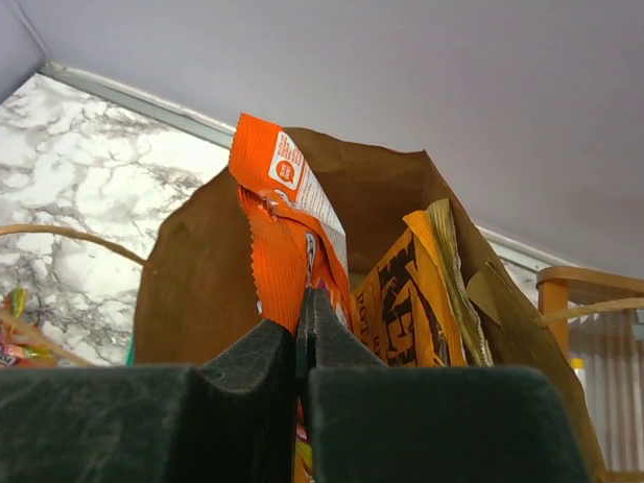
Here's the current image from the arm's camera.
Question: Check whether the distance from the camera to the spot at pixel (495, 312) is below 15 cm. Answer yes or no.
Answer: No

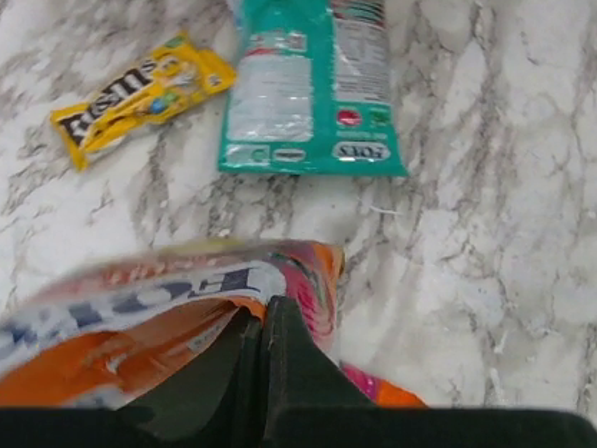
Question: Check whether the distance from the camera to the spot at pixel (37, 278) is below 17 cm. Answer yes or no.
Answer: No

